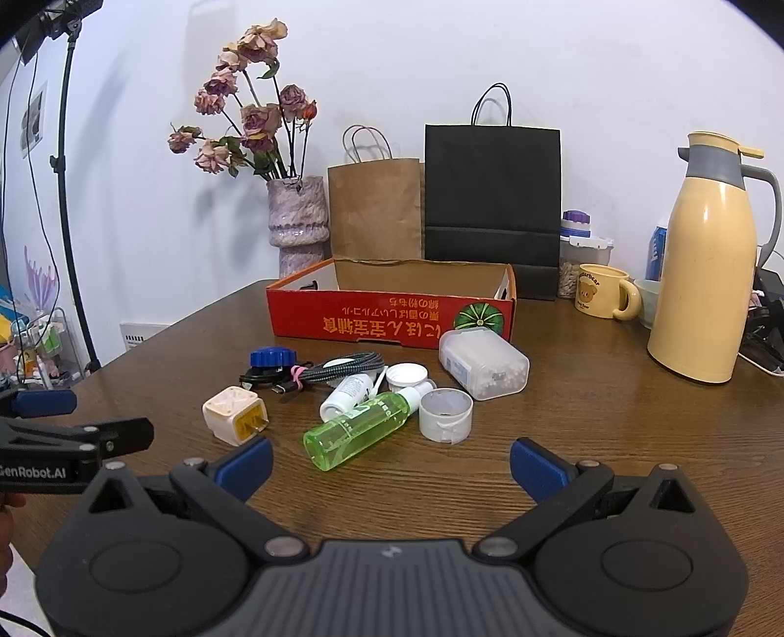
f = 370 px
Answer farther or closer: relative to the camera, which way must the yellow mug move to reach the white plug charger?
closer
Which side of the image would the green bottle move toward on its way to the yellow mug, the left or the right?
right
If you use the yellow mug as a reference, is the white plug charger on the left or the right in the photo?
left
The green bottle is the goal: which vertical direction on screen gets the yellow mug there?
down
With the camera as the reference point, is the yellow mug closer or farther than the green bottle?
farther
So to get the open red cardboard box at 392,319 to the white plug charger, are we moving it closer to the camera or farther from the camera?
closer
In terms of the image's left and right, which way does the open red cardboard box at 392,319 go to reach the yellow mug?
right
